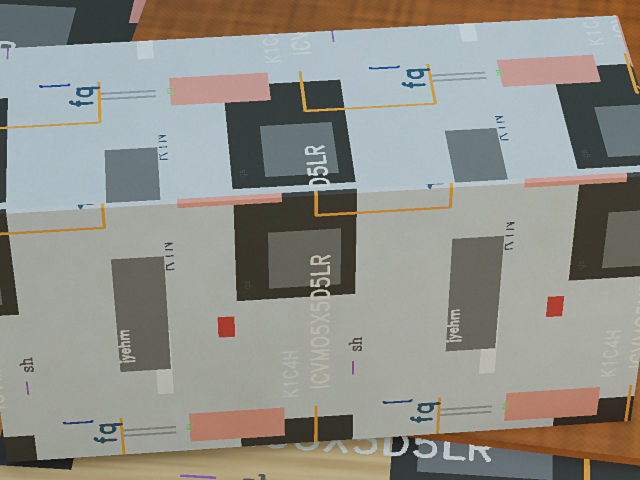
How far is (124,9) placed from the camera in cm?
75.6

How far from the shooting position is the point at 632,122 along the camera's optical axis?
0.57 metres

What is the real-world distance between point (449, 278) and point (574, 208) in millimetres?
37

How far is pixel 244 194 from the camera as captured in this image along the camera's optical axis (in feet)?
1.80

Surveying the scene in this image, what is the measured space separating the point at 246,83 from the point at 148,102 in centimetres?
2.6

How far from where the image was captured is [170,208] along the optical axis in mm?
548

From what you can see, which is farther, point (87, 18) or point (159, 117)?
point (87, 18)

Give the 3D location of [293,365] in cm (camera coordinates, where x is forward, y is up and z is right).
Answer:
(58.9, -3.3, -0.7)

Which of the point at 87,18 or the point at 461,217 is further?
the point at 87,18

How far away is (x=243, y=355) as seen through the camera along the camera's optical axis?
585mm

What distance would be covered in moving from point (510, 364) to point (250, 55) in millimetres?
107

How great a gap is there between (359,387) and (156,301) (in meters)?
0.06

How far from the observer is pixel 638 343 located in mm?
596

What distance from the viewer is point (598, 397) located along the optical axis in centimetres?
60.9

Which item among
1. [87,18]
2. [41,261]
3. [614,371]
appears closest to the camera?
[41,261]

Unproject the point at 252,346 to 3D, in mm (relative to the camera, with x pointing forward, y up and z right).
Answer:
(583, -28, -17)

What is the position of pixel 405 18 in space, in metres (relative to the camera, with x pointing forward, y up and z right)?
(0.748, 0.074, 0.028)

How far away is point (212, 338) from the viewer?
58.0cm

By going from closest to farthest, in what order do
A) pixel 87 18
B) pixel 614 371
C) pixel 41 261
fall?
pixel 41 261 → pixel 614 371 → pixel 87 18

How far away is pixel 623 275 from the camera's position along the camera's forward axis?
1.895 ft

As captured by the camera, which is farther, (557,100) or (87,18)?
(87,18)

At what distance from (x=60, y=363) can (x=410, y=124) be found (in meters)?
0.11

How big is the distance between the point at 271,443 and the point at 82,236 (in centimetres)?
9.2
